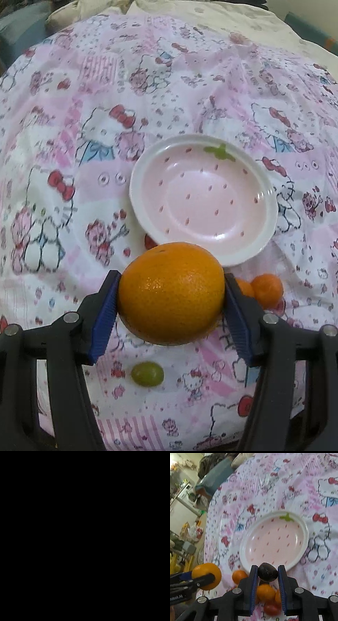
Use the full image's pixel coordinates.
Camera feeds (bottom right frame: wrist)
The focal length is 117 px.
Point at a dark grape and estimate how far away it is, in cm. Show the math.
Position in the image: (268, 572)
Edges: (259, 565), (274, 580)
Size in the image = sqrt((274 - 259)**2 + (580 - 565)**2) = 21 px
Actual size ~ 2.1 cm
Depth = focal length * actual size / size in the image = 117 * 2.1 / 21 = 11.7 cm
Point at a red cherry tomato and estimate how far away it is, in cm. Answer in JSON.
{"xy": [272, 609], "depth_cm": 20.7}
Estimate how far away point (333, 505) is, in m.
0.262
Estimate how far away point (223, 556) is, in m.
0.369
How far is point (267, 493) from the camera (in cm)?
43.9
